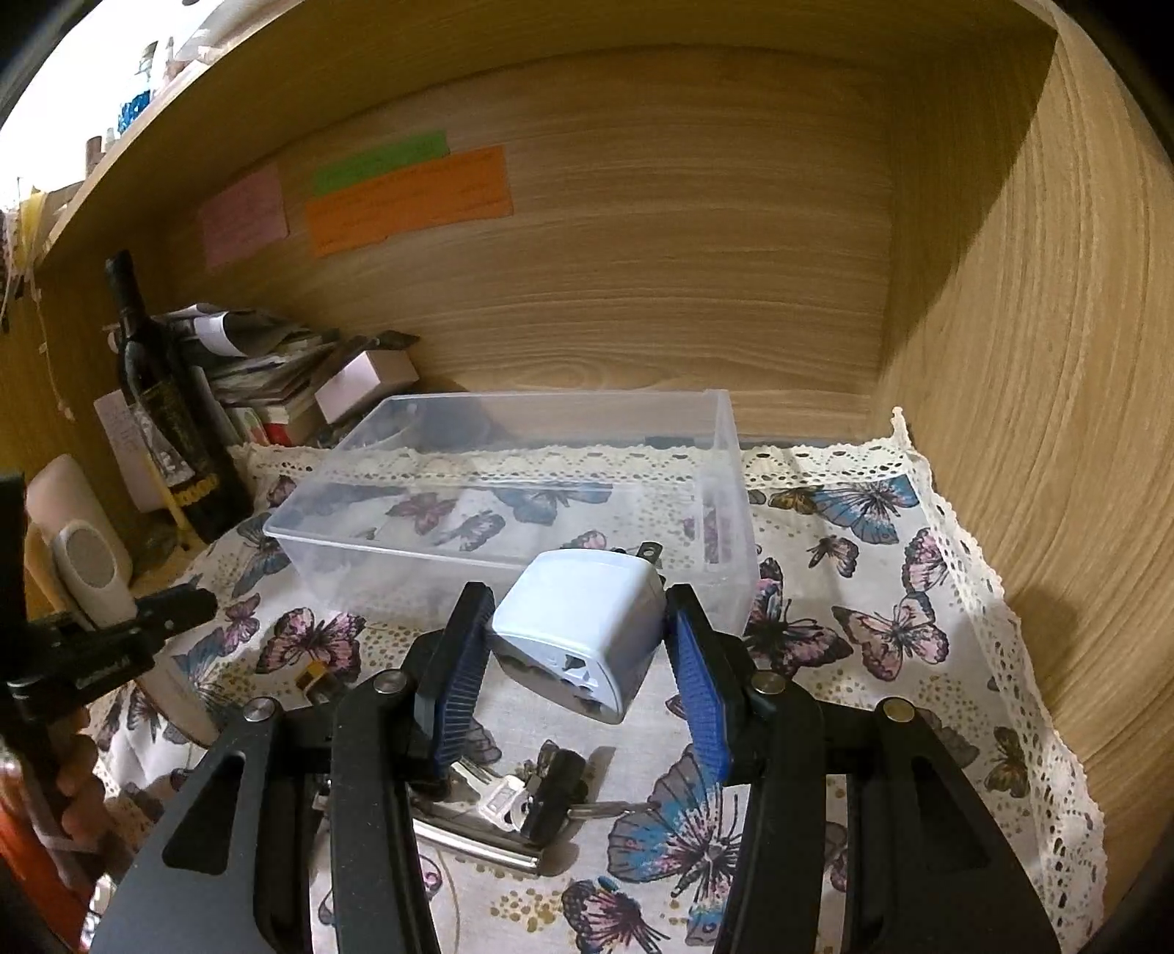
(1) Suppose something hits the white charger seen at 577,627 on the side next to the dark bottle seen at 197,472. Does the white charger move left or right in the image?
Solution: Right
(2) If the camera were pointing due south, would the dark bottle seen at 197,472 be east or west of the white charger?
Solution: East
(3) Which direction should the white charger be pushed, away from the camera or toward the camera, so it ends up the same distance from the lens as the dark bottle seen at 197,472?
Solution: Away from the camera
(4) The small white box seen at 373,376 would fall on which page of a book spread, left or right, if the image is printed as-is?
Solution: Left
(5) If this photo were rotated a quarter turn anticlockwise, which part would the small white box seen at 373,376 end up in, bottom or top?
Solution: Bottom
